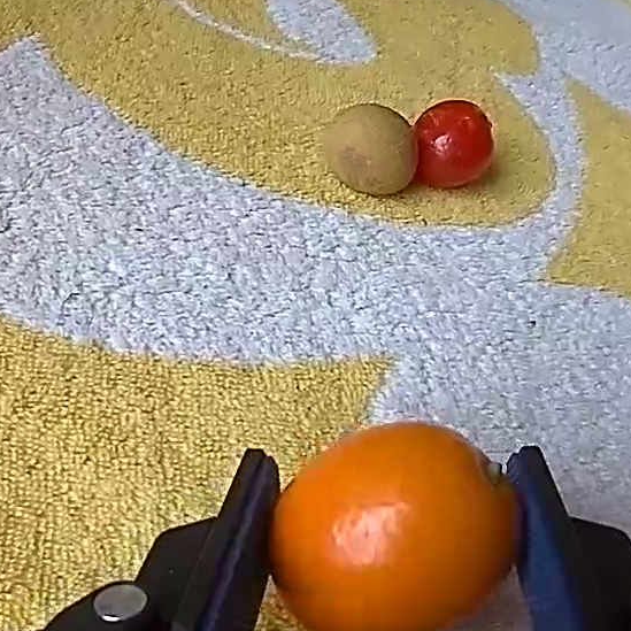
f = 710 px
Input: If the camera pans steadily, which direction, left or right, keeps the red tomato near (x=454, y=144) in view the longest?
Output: Right.
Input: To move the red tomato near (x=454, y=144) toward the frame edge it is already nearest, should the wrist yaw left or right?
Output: Left.
